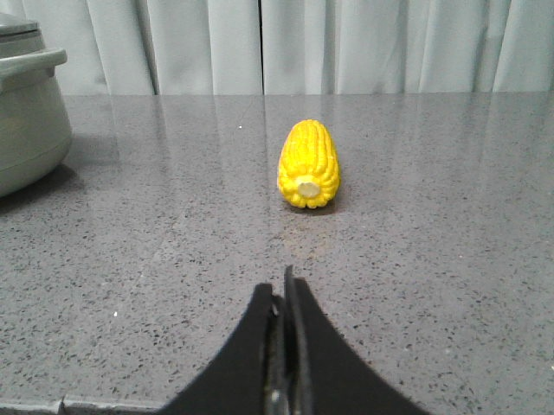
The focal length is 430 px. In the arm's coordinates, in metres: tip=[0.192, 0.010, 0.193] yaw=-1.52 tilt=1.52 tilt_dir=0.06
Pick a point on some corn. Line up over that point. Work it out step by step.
Corn: pixel (308, 162)
Spot straight below the gripper: below the picture
Offset right in the picture ≈ 0.019 m
Offset up in the picture ≈ 0.222 m
Picture right, in the arm's axes = (cos(yaw), sin(yaw)) = (cos(-1.52), sin(-1.52)) = (0.051, -0.999)
Picture up, in the arm's axes = (-sin(yaw), cos(yaw)) = (0.999, 0.051)
Move = offset right × picture right + offset up × picture up = 0.019 × (0.051, -0.999) + 0.222 × (0.999, 0.051) = (0.223, -0.008) m
Target = tip + move = (0.192, 0.010) + (0.223, -0.008) = (0.415, 0.002) m
Length of the move = √(0.223² + (-0.008)²) = 0.223 m
Already lined up (within 0.02 m)? 0.223 ≥ 0.02, so no
